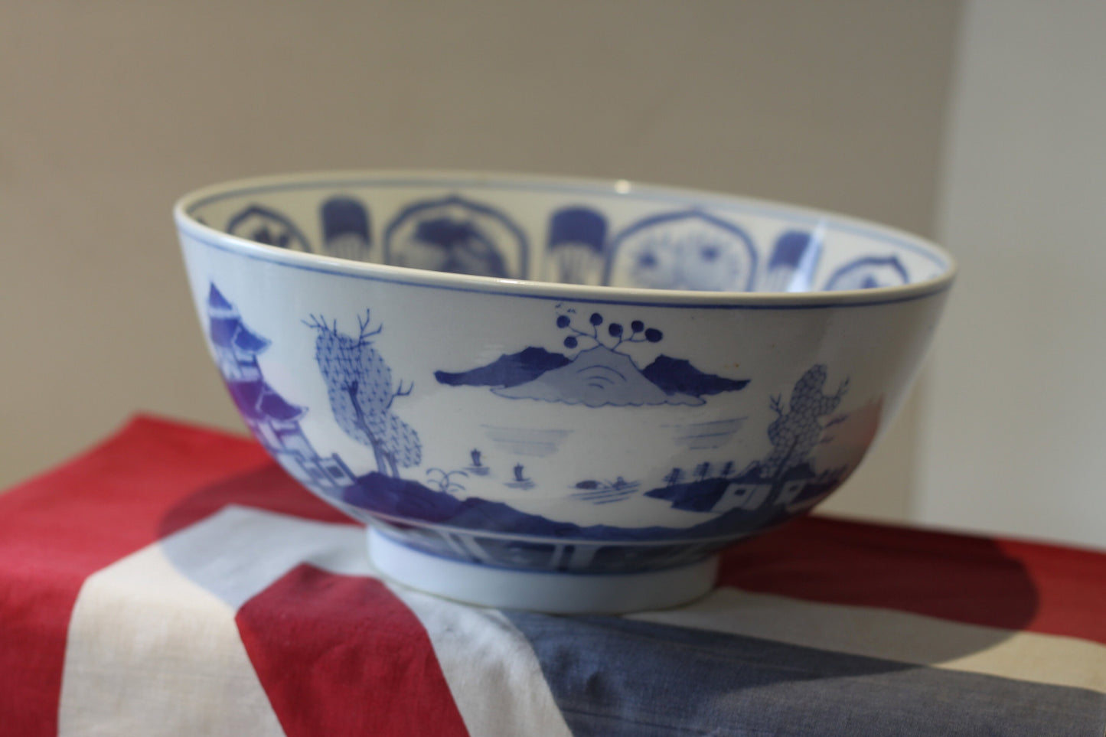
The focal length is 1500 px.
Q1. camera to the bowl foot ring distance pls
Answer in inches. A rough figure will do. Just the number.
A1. 20

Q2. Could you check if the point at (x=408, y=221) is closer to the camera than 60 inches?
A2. yes

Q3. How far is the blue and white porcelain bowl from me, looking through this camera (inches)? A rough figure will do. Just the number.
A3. 17

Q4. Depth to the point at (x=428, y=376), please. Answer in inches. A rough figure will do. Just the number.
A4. 18

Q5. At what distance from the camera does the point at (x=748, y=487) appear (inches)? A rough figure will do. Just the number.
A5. 19

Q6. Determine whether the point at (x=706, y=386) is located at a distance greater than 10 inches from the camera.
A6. yes

